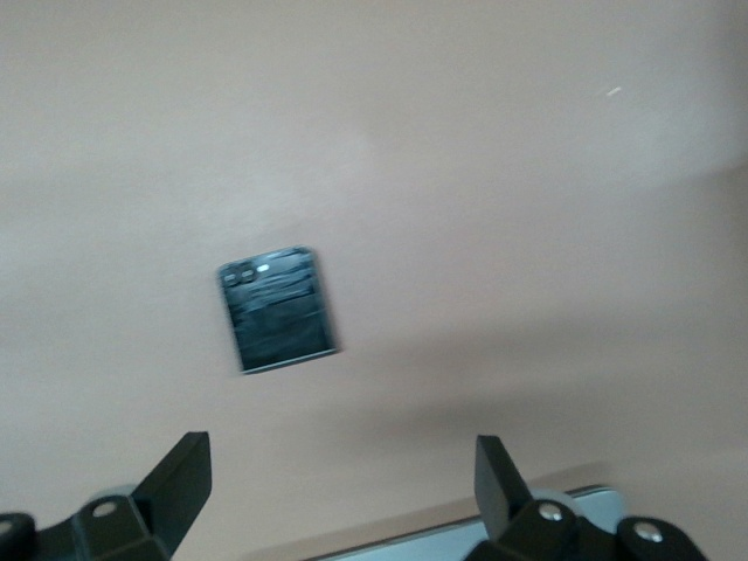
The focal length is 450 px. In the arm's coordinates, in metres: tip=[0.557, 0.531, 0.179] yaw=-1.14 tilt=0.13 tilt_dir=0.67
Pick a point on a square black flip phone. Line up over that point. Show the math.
Square black flip phone: at (274, 297)
Going straight down, the gripper lands at: (368, 362)
Gap right in the image ≈ -0.072 m
Gap up in the image ≈ 0.052 m
Image right, in the arm's axes = (cos(yaw), sin(yaw)) = (cos(-1.14), sin(-1.14)) = (0.418, -0.909)
Image up, in the arm's axes = (-sin(yaw), cos(yaw)) = (0.909, 0.418)
Move = gap right × image right + gap up × image up = -0.072 × (0.418, -0.909) + 0.052 × (0.909, 0.418) = (0.017, 0.087) m
New position = tip + move = (0.557, 0.531) + (0.017, 0.087) = (0.574, 0.618) m
Distance to move = √(0.017² + 0.087²) = 0.089 m
Lined up before the move (within 0.02 m)? 0.089 ≥ 0.02, so no
